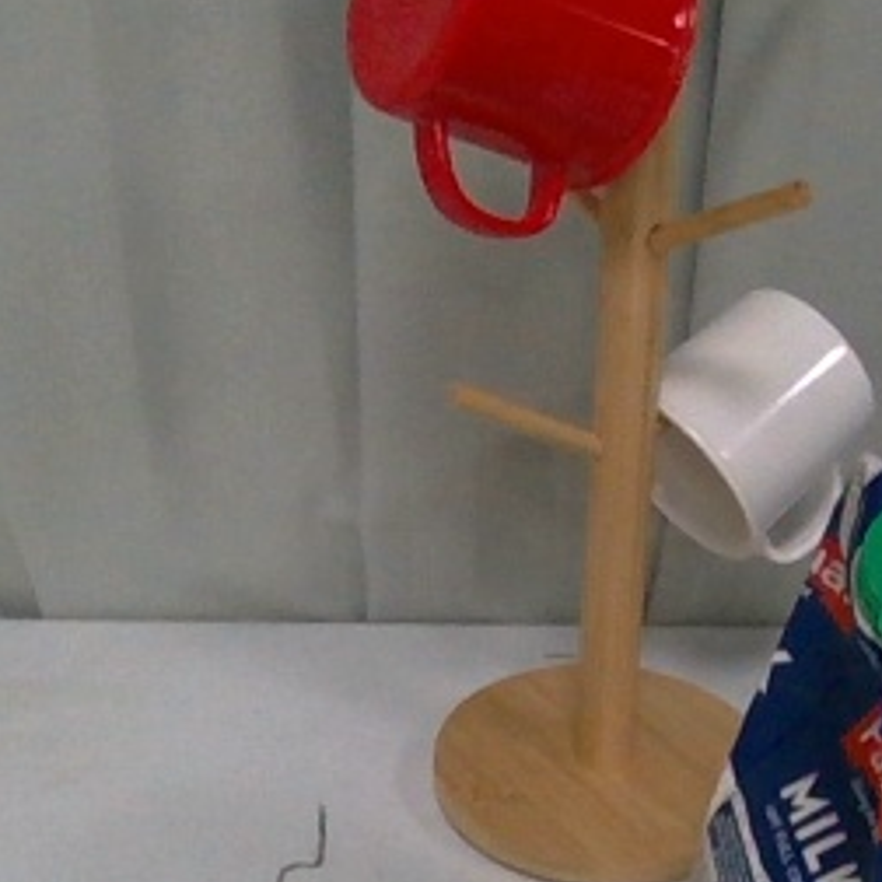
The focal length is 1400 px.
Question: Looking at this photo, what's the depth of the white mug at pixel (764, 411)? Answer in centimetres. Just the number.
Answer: 45.7

